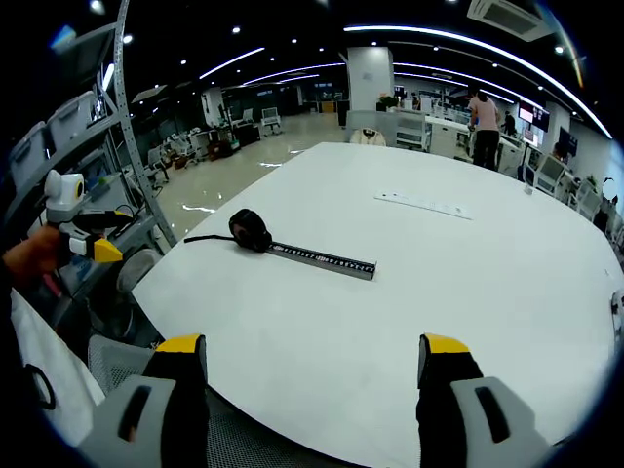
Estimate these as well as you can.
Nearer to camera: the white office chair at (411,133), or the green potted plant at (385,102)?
The white office chair

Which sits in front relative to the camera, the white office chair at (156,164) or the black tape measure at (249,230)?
The black tape measure

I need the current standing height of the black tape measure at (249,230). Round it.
Roughly 8 centimetres

